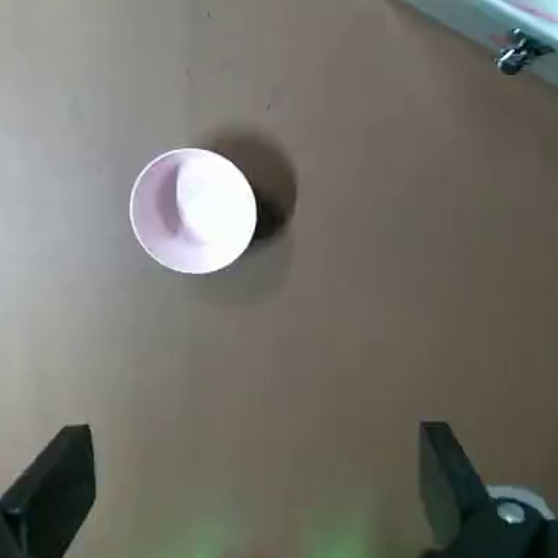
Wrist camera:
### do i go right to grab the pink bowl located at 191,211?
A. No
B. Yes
A

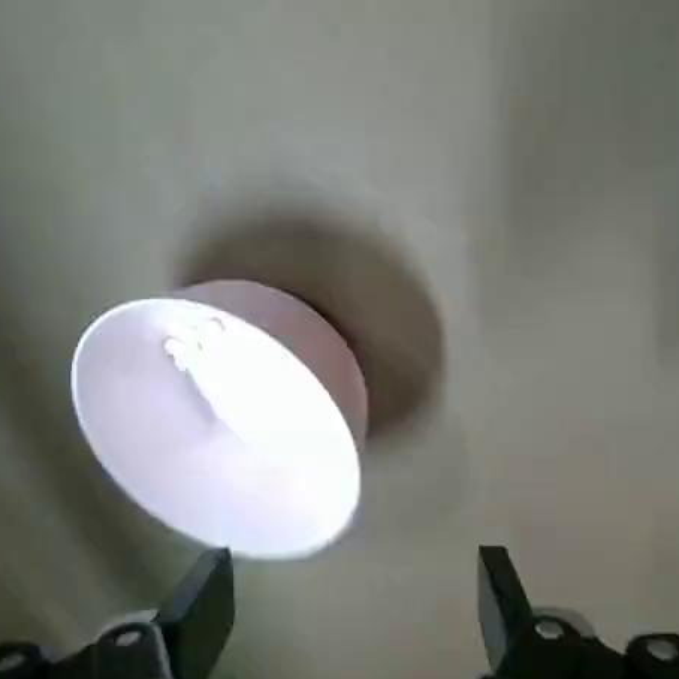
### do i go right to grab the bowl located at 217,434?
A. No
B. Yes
A

